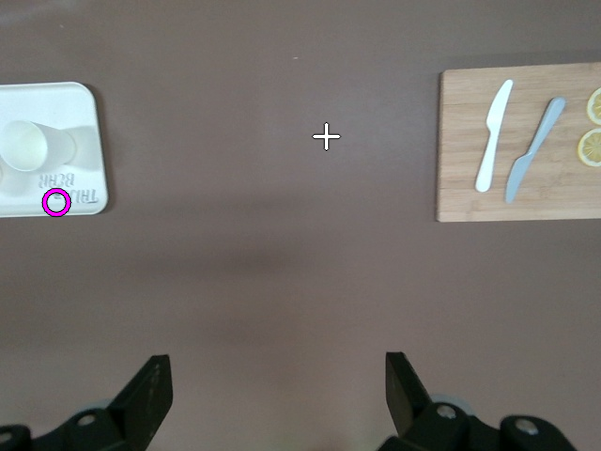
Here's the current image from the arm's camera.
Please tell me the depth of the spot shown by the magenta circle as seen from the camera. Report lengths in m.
0.637m
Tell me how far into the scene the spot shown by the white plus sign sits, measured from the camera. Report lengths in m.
0.595m
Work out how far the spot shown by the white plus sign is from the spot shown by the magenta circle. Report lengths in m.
0.487m
